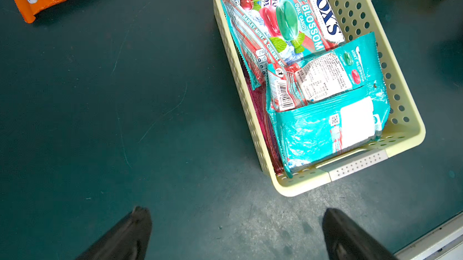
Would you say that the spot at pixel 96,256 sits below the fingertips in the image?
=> yes
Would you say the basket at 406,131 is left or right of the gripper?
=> right
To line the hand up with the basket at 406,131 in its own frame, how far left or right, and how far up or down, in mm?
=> 227 right / 44 down
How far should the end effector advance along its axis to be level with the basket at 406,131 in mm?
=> 150
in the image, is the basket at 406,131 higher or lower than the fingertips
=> higher
